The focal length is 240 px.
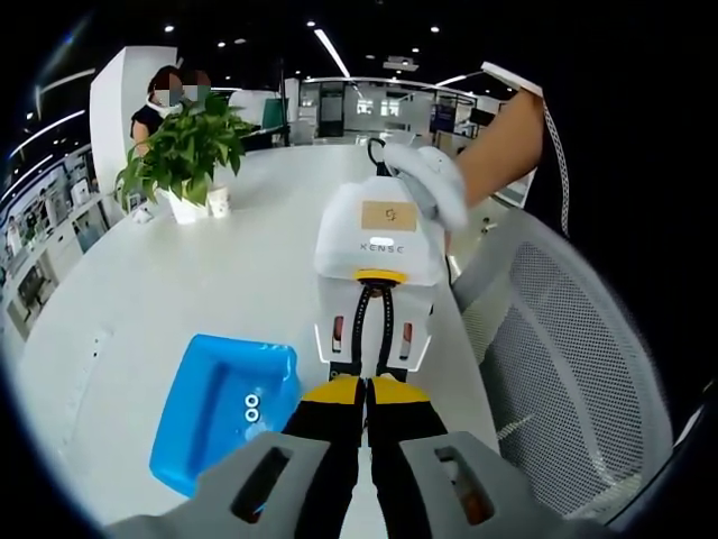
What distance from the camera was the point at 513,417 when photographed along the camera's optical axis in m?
0.195

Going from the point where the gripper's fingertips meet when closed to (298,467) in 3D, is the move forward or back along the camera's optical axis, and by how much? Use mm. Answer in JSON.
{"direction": "back", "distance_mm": 74}

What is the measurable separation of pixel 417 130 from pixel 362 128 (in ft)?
4.453

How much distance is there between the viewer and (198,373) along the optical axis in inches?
7.34

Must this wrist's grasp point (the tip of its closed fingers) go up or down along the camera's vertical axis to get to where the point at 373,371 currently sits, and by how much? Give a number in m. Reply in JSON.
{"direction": "down", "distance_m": 0.052}

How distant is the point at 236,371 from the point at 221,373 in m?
0.019

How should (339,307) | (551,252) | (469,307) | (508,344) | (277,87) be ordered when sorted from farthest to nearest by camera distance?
(277,87)
(469,307)
(508,344)
(551,252)
(339,307)

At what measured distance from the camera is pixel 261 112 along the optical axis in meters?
1.246

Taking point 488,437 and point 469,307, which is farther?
point 469,307

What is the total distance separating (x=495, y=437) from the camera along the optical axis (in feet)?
0.563

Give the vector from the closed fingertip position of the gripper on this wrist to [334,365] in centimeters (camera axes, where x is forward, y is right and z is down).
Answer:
(4.4, -2.4, 1.0)

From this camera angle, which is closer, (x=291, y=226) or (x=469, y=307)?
(x=469, y=307)

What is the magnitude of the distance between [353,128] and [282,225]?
569.2 cm

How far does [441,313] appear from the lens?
314 millimetres

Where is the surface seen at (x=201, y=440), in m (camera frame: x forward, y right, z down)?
(0.148, -0.163, 0.171)

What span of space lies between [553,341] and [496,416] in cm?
11.3

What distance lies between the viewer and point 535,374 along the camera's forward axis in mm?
200

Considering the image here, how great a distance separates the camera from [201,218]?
537 mm

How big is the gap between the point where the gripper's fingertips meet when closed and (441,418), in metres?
0.145

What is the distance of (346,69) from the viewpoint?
4083mm

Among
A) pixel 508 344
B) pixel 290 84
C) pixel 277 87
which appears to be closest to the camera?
pixel 508 344

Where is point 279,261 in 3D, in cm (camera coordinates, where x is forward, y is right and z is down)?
(39.5, -14.5, -1.6)

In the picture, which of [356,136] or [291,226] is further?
[356,136]

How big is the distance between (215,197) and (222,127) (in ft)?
0.592

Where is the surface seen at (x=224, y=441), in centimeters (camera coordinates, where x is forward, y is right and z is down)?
(15.6, -13.6, 16.8)

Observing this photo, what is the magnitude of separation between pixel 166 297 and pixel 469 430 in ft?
1.566

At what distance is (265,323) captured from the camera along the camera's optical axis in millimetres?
286
